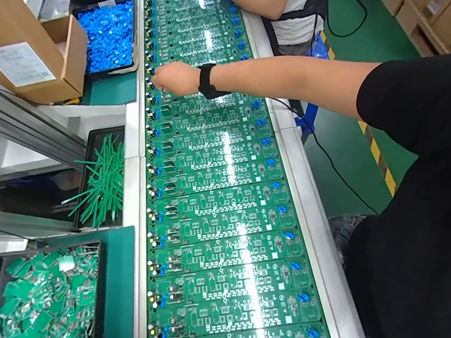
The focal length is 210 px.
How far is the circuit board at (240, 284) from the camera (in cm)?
35.3
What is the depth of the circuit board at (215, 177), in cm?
42.4
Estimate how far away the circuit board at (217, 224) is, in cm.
39.1
